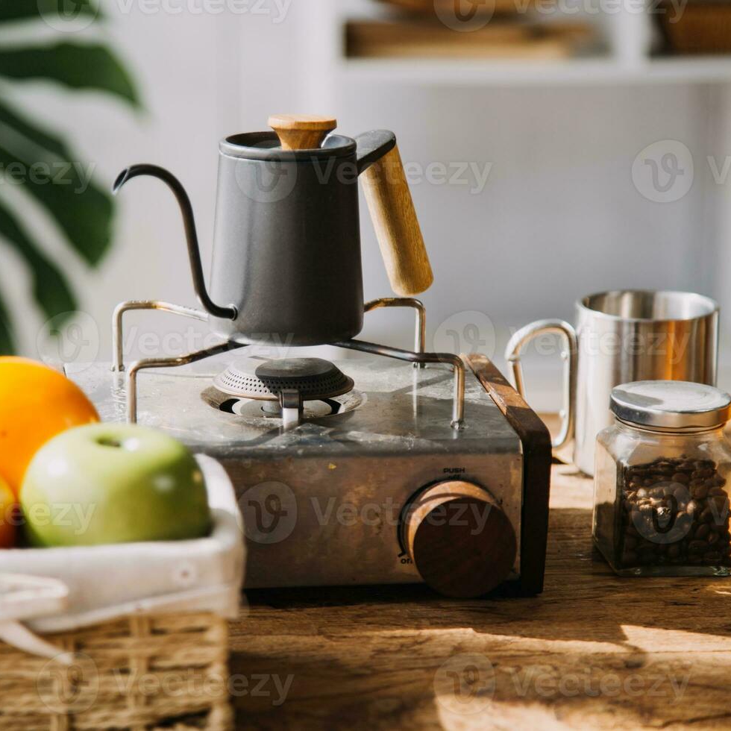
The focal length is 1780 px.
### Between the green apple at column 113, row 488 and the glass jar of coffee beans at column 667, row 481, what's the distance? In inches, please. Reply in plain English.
They're about 13.6 inches apart.

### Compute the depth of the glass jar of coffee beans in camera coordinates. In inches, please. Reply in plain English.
It's 39.8 inches away.

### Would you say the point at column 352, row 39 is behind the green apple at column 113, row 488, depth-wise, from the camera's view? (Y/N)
Y

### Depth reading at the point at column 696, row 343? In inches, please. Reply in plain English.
Maybe 46.0 inches.

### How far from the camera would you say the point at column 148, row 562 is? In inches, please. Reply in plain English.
Roughly 32.0 inches from the viewpoint.

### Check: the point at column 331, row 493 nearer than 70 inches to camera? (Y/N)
Y

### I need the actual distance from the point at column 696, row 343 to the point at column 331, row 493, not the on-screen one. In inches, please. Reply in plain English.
Looks like 12.7 inches.

